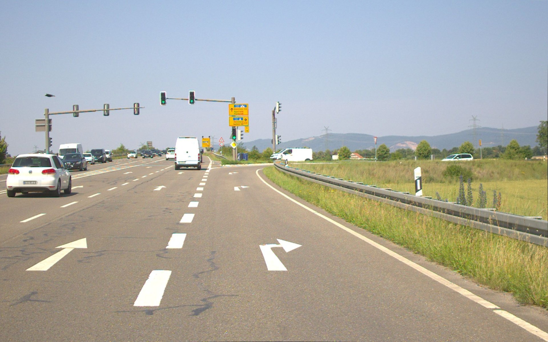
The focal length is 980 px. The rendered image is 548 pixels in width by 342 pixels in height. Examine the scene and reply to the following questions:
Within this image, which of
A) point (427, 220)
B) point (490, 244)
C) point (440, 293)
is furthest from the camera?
point (427, 220)

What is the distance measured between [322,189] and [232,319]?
2333cm

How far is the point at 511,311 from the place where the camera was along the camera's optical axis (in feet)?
32.0

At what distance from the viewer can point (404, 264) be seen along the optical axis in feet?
45.4

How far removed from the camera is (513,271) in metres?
11.0

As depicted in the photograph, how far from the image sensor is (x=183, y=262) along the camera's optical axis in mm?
13919

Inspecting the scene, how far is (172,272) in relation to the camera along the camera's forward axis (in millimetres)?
12562

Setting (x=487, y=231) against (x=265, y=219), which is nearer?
(x=487, y=231)

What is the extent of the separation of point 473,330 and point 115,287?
437cm

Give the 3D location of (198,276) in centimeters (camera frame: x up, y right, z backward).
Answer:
(-135, -92, -1223)

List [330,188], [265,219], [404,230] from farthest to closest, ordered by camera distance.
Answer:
1. [330,188]
2. [265,219]
3. [404,230]

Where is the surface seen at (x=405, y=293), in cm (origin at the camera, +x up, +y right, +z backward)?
(-140, 149, -1097)

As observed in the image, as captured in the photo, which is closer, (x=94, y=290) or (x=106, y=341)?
(x=106, y=341)

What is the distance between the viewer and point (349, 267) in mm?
13376

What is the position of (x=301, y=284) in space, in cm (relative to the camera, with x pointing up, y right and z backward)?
(-138, 35, -1161)

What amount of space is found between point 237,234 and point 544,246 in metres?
8.21

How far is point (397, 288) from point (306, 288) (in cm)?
105

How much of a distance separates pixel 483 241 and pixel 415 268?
1.17m

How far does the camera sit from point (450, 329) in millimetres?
8689

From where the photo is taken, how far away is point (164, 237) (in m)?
17.8

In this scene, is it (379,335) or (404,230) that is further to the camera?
(404,230)

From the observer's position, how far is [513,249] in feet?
37.7

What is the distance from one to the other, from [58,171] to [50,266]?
1939 centimetres
